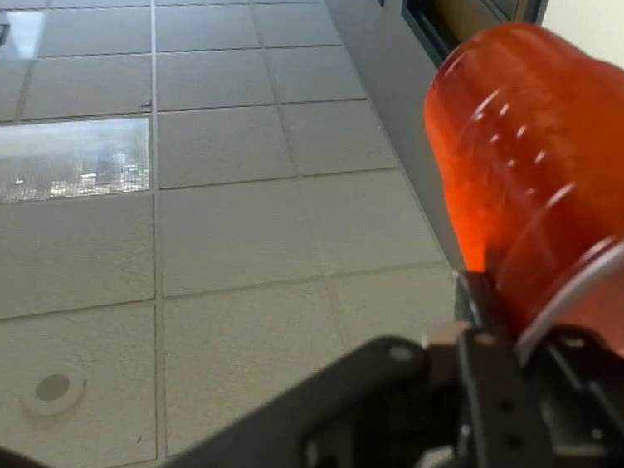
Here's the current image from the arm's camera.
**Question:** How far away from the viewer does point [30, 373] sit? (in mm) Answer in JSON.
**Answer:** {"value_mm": 1764}

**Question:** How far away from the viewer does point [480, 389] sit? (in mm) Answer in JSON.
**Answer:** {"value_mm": 99}

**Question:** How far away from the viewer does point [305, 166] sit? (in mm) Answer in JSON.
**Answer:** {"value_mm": 2422}

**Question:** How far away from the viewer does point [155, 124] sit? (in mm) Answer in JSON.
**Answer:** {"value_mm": 2560}

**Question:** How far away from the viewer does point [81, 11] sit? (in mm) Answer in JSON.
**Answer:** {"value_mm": 3161}

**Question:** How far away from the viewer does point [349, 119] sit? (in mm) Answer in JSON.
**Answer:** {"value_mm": 2674}

